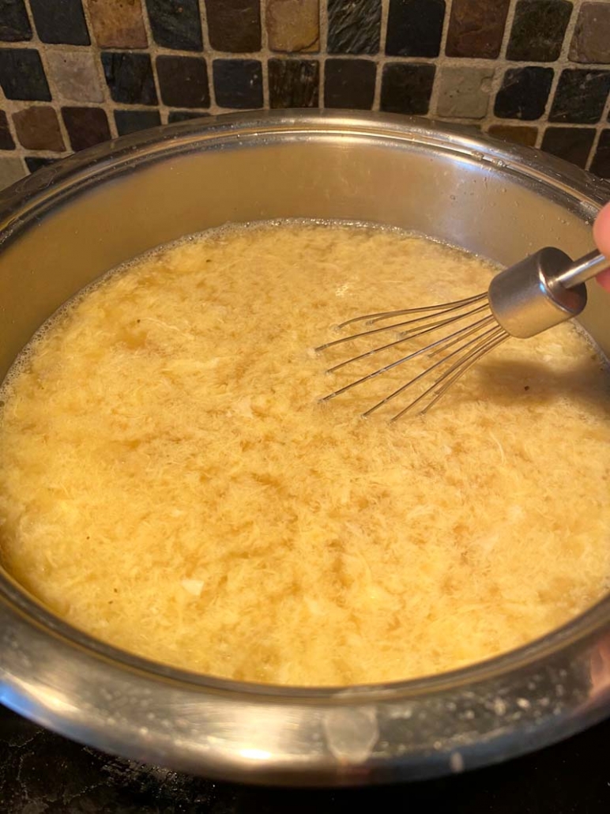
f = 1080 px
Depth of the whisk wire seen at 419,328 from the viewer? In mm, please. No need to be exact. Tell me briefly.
That's 503mm.
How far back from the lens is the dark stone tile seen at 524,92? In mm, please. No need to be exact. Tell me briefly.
Its depth is about 525mm.
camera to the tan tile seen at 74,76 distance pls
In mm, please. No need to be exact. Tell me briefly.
I'd estimate 532mm.
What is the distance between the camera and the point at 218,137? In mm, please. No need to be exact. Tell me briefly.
The camera is 516mm from the point at 218,137.
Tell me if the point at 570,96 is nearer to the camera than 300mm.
no
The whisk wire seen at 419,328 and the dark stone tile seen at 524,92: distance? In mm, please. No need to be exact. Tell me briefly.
Close to 129mm.
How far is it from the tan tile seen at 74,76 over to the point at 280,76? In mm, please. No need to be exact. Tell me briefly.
101mm
